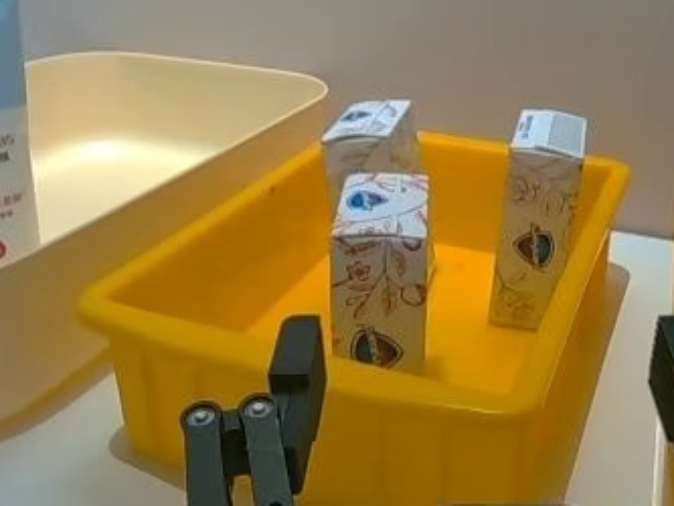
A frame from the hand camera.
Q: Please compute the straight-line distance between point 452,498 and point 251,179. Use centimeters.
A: Close to 25 cm.
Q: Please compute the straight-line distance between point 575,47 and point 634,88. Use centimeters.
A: Close to 4 cm.
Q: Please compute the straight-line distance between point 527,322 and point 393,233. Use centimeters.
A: Close to 15 cm.
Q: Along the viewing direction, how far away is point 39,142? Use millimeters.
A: Close to 642 mm.
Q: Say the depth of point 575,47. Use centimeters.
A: About 48 cm.
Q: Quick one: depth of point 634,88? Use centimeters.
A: That's 47 cm.
